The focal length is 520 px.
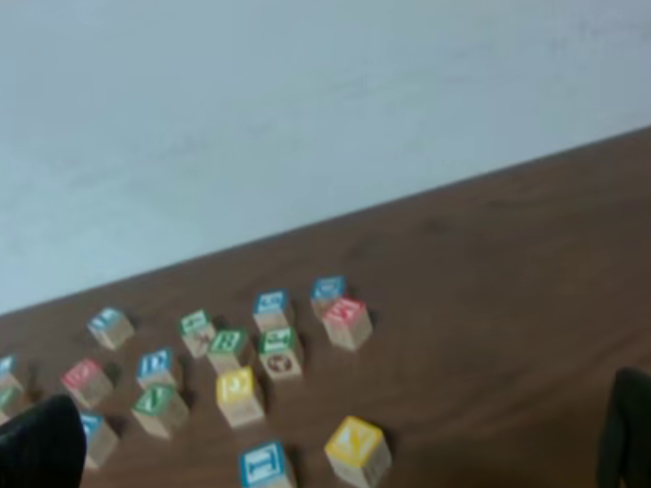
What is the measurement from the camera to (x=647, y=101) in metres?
0.623

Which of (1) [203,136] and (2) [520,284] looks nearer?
(2) [520,284]

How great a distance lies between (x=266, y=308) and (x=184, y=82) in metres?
0.266

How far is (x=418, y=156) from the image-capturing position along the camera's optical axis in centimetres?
62.8

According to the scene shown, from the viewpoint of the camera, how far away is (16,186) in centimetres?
61.1

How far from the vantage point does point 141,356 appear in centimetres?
53.6

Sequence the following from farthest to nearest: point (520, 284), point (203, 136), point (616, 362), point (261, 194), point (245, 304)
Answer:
1. point (261, 194)
2. point (203, 136)
3. point (245, 304)
4. point (520, 284)
5. point (616, 362)

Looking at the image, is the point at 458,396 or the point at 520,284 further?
the point at 520,284

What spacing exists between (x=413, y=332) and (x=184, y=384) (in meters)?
0.216

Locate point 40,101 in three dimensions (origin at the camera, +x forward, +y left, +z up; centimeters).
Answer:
(56.4, 31.1, 15.6)

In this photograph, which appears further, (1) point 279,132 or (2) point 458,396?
(1) point 279,132

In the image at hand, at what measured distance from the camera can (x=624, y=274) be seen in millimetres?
440

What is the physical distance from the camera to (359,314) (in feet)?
1.482

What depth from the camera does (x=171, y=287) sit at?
2.068 feet

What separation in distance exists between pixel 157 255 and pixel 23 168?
182mm

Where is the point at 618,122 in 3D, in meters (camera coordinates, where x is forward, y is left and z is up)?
(0.632, -0.361, 0.150)

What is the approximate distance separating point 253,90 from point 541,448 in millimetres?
444

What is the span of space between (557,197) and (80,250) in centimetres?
57.5

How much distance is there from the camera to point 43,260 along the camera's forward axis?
0.663 metres

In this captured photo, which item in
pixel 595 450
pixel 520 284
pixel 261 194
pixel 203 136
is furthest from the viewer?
pixel 261 194

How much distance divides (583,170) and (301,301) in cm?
35.8

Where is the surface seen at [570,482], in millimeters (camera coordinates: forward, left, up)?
(312, -148, -144)

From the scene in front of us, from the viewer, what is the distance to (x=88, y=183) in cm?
61.3
